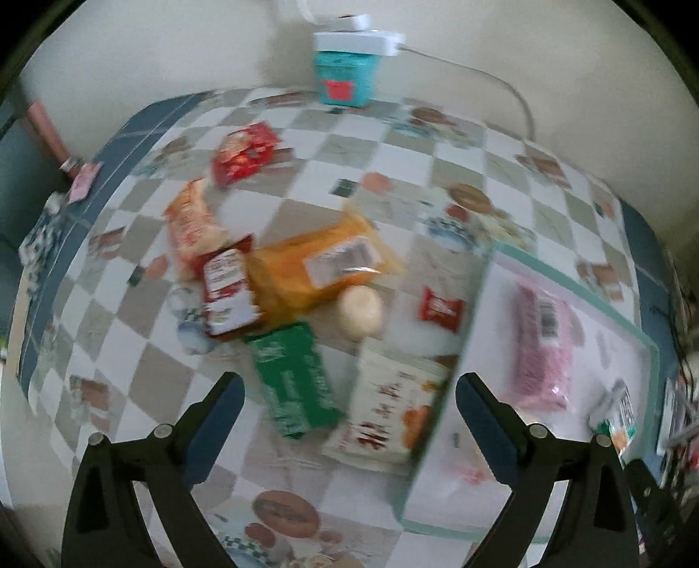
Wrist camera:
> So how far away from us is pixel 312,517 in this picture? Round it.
Roughly 0.15m
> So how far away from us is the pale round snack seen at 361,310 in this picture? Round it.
Roughly 0.17m
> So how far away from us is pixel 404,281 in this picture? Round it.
Roughly 0.22m
